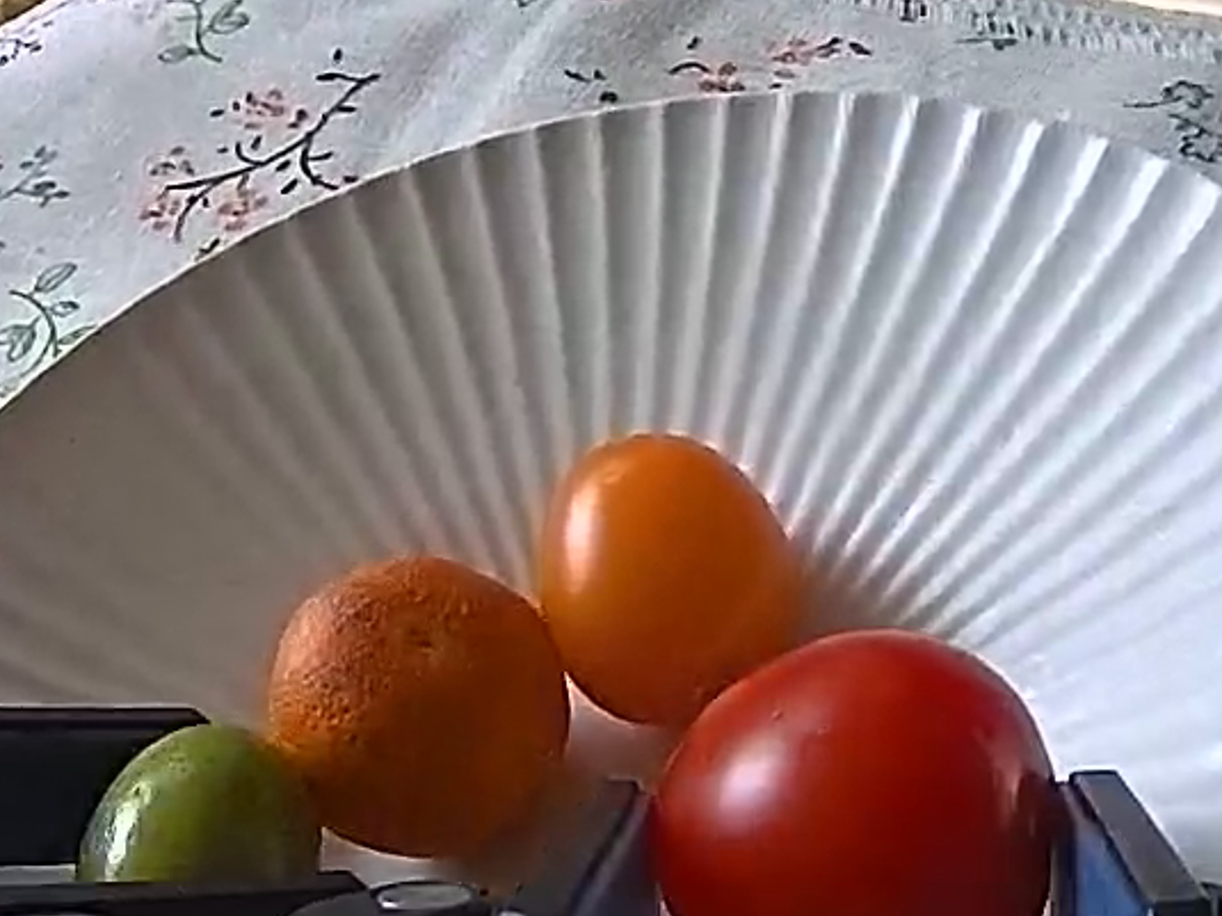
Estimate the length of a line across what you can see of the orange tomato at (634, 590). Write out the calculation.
Actual size: about 3.1 cm
Edge pixels: (557, 649), (763, 493)
Size in pixels = sqrt((763 - 557)^2 + (649 - 493)^2) = 258 px
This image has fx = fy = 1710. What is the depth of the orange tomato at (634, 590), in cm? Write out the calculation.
Depth = focal length * actual size / size in pixels = 1710 * 3.1 / 258 = 20.5 cm
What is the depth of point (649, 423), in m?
0.236
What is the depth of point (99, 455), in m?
0.228
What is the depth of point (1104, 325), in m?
0.215
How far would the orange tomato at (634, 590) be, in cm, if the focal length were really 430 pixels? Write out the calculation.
Depth = focal length * actual size / size in pixels = 430 * 3.1 / 258 = 5.2 cm
